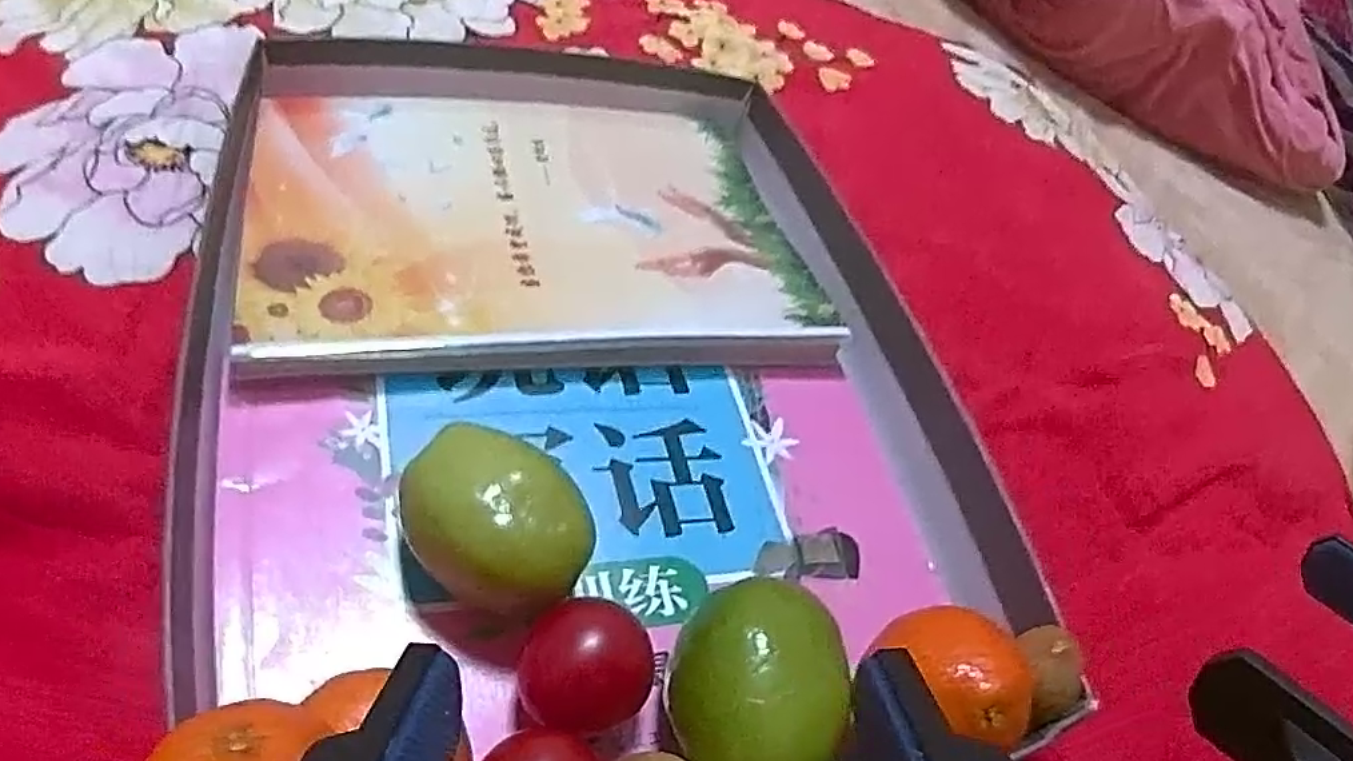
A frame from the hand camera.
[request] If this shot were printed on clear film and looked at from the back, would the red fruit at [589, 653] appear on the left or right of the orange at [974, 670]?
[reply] right
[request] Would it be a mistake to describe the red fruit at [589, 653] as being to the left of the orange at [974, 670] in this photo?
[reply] no
